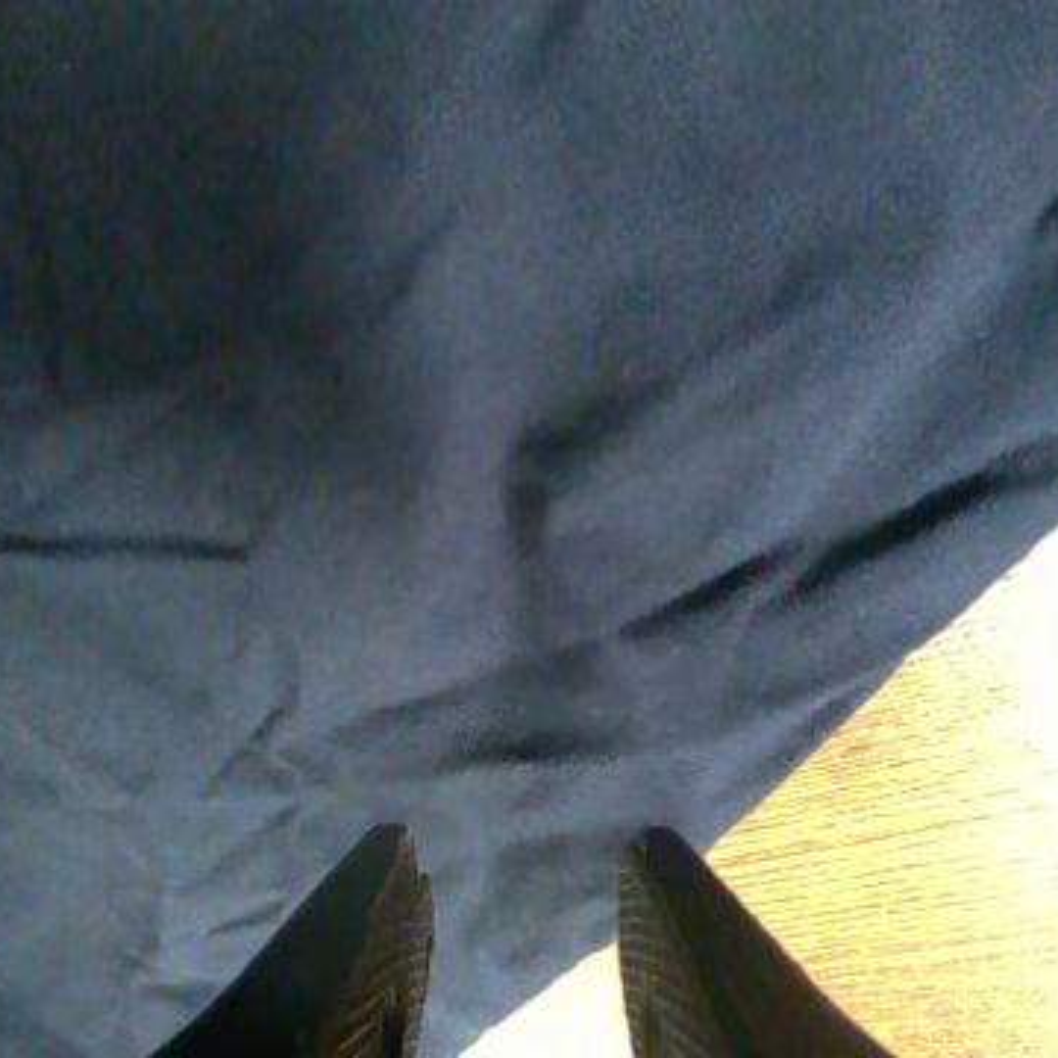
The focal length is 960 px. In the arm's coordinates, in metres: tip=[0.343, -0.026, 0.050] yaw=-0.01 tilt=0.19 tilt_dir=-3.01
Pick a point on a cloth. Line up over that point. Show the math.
Cloth: at (333, 415)
Where the gripper would land: (589, 592)
Offset right in the image ≈ -0.040 m
Offset up in the image ≈ 0.025 m
Image right, in the arm's axes = (cos(yaw), sin(yaw)) = (cos(-0.01), sin(-0.01)) = (1.000, -0.010)
Image up, in the arm's axes = (-sin(yaw), cos(yaw)) = (0.010, 1.000)
Move = offset right × image right + offset up × image up = -0.040 × (1.000, -0.010) + 0.025 × (0.010, 1.000) = (-0.040, 0.025) m
New position = tip + move = (0.343, -0.026) + (-0.040, 0.025) = (0.303, -0.001) m
Distance to move = √((-0.040)² + 0.025²) = 0.047 m
Lined up to begin with (within 0.02 m)? 0.047 ≥ 0.02, so no
